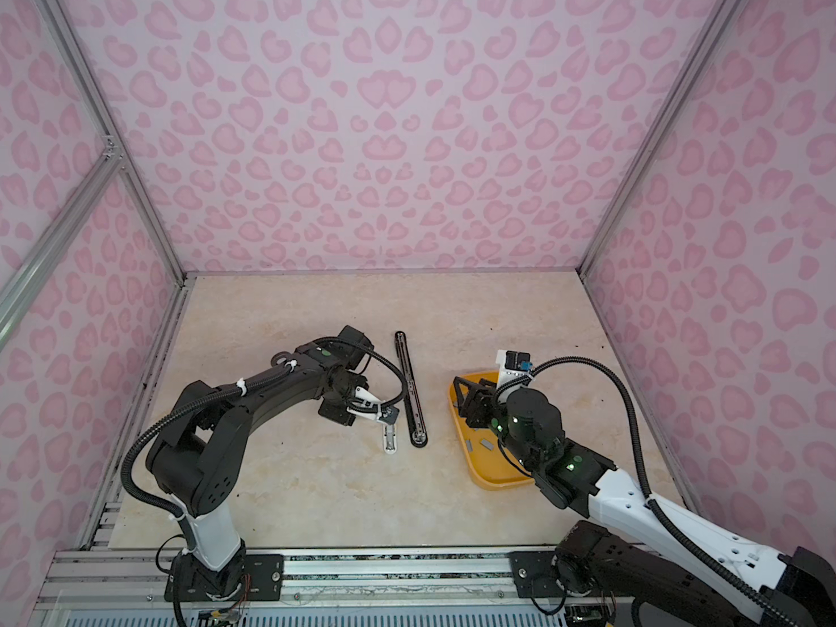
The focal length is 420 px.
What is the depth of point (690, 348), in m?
0.895
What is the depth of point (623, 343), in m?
1.113
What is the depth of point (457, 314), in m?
1.136
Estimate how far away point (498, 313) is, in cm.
113.8
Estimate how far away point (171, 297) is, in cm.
124.6
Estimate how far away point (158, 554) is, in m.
0.735
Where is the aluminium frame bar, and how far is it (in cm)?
(106, 160), 91.1 cm
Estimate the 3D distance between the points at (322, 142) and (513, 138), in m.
0.438
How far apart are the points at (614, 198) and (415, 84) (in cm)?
59.7
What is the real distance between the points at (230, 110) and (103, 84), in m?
0.252
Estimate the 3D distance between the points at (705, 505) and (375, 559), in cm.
68.4
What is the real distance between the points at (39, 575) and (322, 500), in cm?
50.2
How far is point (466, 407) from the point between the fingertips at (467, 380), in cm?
9.2
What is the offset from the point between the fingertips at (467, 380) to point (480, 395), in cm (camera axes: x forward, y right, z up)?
-10.9, -0.6, -0.7
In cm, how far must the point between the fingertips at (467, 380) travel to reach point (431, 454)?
20.1
